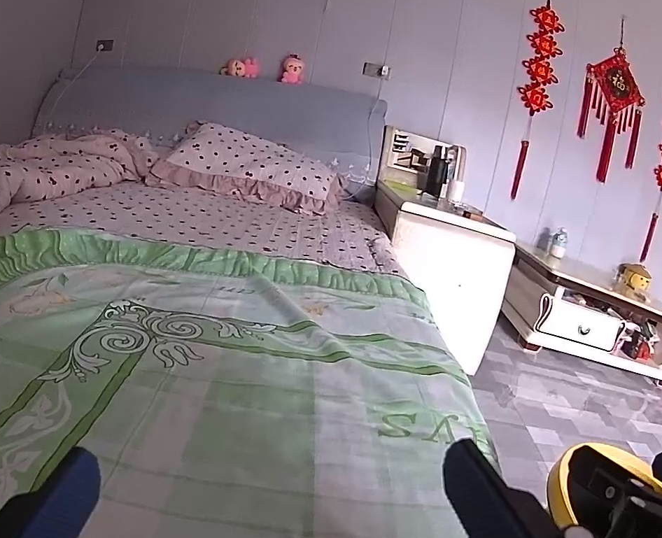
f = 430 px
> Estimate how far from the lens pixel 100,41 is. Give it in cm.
223 cm
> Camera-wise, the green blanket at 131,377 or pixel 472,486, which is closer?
pixel 472,486
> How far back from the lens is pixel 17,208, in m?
1.05 m
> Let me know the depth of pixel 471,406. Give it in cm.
54 cm
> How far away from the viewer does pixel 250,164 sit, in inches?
71 in
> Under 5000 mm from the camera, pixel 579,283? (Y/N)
Y
